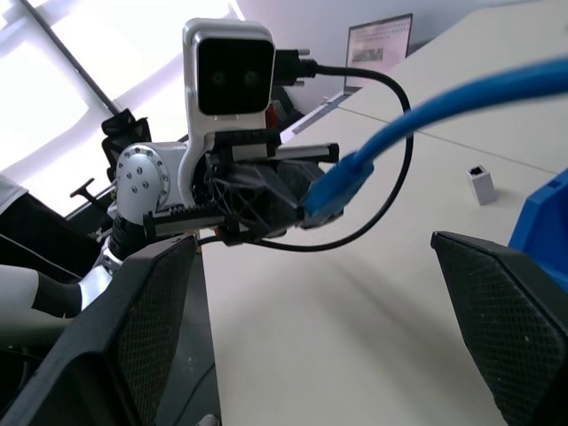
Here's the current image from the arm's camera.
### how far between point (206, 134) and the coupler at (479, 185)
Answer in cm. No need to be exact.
About 28 centimetres apart.

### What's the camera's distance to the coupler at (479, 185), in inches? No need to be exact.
Roughly 13 inches from the viewpoint.

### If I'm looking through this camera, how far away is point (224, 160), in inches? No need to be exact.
7 inches or so.

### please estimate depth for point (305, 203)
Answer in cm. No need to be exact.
13 centimetres.

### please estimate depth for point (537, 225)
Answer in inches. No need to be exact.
9 inches.

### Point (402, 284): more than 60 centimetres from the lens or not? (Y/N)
N

